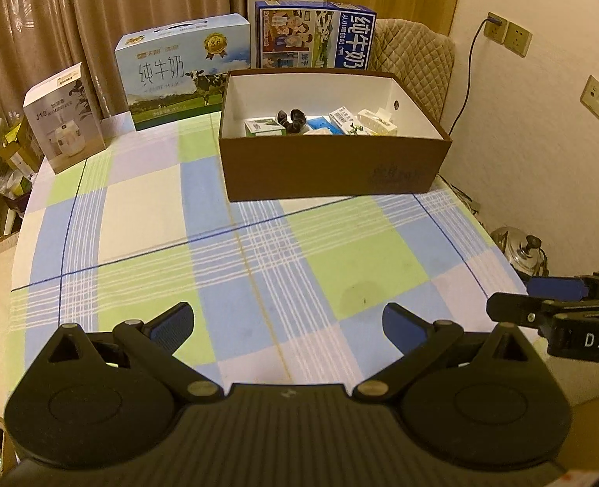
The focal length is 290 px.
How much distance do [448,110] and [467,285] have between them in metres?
0.796

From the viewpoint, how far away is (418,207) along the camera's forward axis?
1.523ft

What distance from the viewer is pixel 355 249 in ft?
1.344

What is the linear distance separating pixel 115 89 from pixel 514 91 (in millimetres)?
1642

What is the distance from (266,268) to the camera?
1.257ft

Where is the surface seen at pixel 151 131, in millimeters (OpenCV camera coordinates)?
(-323, -245, 543)

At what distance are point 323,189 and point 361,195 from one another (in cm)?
7.2

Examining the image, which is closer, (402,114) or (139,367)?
(139,367)

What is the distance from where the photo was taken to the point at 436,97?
0.821 m

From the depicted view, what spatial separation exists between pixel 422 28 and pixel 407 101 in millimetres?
412

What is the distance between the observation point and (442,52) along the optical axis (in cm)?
69.5

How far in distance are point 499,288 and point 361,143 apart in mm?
314

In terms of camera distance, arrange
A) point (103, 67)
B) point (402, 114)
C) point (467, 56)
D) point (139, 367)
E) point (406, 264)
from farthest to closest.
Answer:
point (103, 67) → point (467, 56) → point (402, 114) → point (406, 264) → point (139, 367)

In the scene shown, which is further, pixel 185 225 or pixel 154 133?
pixel 154 133

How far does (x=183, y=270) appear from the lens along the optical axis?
36.7 cm

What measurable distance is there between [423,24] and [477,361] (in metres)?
0.928

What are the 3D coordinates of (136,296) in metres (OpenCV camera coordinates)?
(-0.216, 0.071, 0.340)

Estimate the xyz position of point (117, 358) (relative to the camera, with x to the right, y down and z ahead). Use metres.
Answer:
(-0.059, 0.038, 0.076)

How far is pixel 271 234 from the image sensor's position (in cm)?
41.2

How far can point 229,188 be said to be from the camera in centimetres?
41.1

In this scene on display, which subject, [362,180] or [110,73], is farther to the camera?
[110,73]

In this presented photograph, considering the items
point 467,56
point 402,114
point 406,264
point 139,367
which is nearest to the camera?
point 139,367

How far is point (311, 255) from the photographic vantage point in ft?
1.308
